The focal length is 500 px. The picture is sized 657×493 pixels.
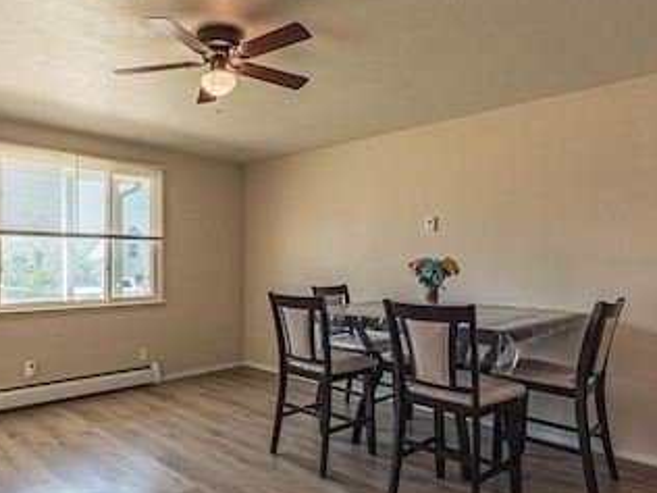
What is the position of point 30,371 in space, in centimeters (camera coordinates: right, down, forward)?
(-255, 106, 385)

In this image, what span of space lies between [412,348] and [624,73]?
2274mm

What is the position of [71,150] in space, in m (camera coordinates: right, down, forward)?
(-2.35, -0.87, 4.18)

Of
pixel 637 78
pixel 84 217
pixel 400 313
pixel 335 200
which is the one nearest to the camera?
pixel 400 313

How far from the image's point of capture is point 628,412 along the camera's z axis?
11.9 feet

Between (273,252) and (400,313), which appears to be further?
(273,252)

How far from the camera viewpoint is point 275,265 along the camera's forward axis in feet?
18.4

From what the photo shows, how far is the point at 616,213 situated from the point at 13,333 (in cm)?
454

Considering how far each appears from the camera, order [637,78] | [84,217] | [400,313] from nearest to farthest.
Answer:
[400,313], [637,78], [84,217]

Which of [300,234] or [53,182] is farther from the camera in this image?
[300,234]

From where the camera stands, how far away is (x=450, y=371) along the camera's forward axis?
261 cm

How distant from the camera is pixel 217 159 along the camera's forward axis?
18.3 feet

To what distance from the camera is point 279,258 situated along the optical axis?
5581 millimetres

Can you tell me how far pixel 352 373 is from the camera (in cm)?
320

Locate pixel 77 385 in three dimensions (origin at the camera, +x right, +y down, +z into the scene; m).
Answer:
(-2.25, 1.24, 4.12)

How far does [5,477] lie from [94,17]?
8.43 feet

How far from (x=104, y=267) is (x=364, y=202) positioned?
2564mm

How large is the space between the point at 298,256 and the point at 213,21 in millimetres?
3273

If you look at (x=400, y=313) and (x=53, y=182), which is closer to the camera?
(x=400, y=313)

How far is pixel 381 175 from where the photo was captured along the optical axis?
4.81 meters

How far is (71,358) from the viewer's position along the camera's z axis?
4172 mm

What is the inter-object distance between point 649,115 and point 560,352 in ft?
5.34

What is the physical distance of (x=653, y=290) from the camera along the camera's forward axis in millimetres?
3600
